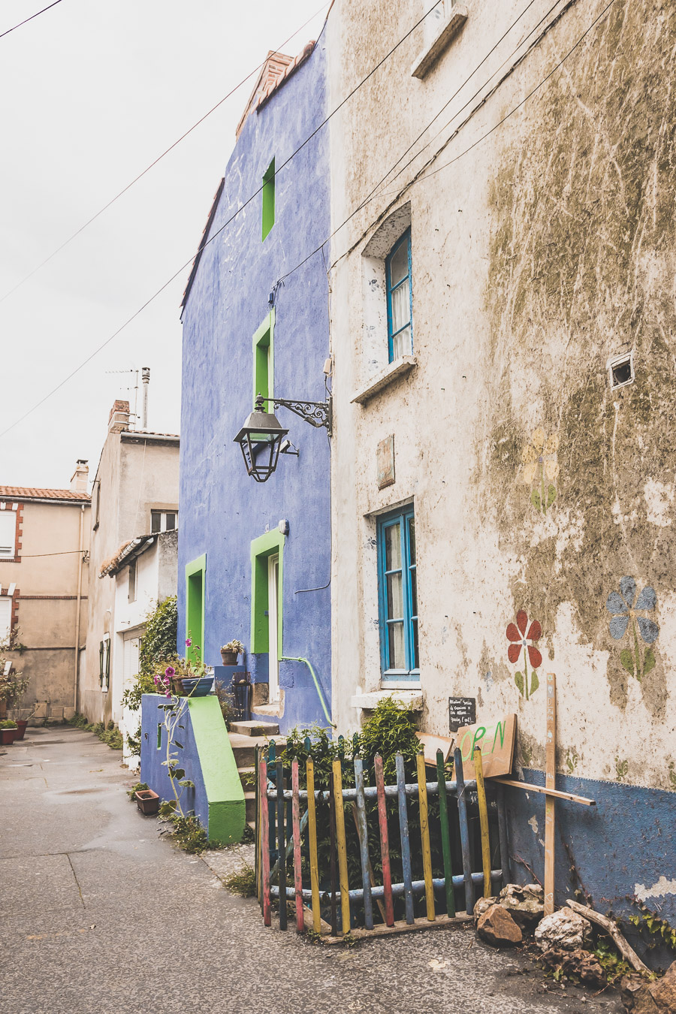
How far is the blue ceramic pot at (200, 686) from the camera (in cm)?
820.3
